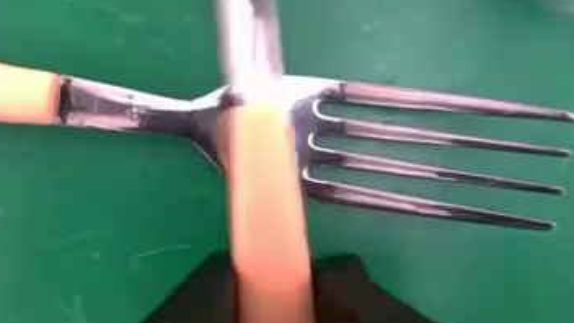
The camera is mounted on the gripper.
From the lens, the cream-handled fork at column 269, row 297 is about 89mm away.
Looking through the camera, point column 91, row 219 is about 92mm away.
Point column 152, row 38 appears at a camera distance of 92mm.
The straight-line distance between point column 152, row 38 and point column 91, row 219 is 34mm.
